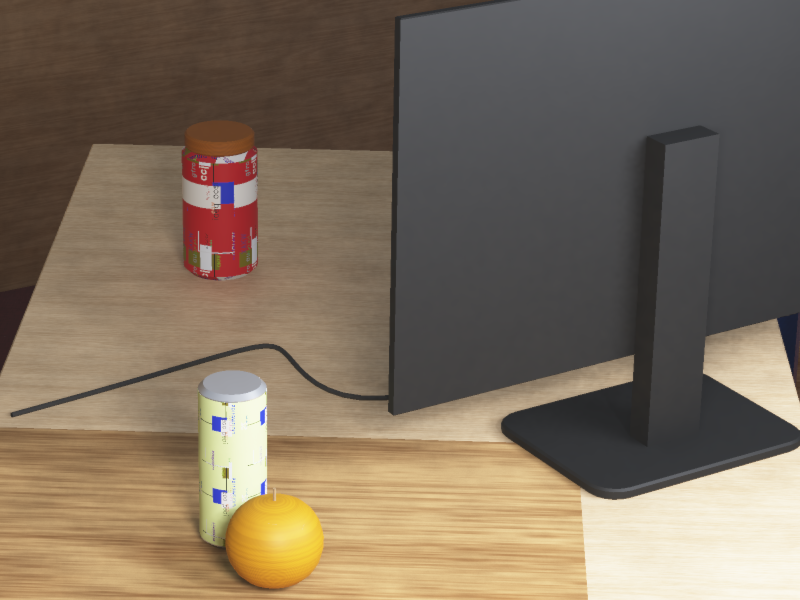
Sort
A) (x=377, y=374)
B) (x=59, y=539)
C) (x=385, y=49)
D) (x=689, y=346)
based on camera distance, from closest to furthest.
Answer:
(x=59, y=539) → (x=689, y=346) → (x=377, y=374) → (x=385, y=49)

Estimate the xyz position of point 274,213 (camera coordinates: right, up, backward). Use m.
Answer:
(-0.131, 0.090, -2.713)

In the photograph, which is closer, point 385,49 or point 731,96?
point 731,96

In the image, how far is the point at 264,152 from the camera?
288.5cm

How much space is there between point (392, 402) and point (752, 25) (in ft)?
1.411

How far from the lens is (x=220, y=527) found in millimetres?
2026

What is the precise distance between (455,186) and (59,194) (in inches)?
116.21

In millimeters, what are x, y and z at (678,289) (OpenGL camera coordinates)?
(230, 9, -2154)

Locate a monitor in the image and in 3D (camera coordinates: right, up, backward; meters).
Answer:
[596, 221], at (0.160, 0.064, -2.116)

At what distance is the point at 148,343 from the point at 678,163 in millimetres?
565

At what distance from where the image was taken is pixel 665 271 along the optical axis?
2.139 meters

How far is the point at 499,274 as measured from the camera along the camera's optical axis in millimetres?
2080

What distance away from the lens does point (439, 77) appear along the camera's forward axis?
1981mm

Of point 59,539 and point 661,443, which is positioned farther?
point 661,443

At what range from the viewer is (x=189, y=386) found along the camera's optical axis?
2.316 m

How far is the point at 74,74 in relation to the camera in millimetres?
4823

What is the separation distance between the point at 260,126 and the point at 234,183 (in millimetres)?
2587

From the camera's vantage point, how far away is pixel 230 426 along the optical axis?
6.531 feet
